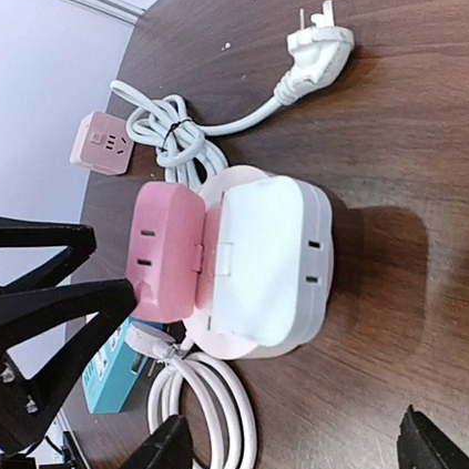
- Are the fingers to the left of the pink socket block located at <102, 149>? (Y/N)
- N
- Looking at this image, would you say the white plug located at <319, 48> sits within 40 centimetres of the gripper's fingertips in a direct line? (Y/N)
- Y
